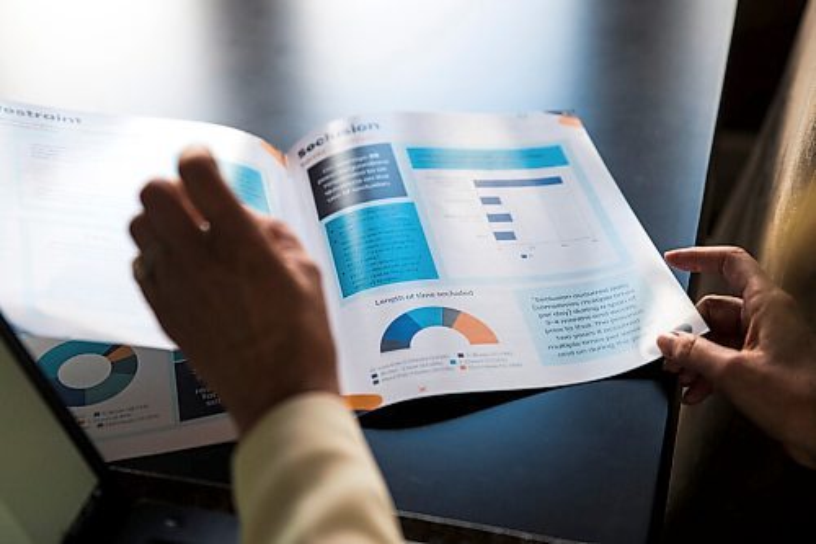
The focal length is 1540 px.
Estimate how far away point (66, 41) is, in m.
1.224
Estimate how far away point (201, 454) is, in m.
0.860
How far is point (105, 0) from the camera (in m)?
1.288
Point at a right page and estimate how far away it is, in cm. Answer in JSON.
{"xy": [480, 257], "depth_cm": 97.7}
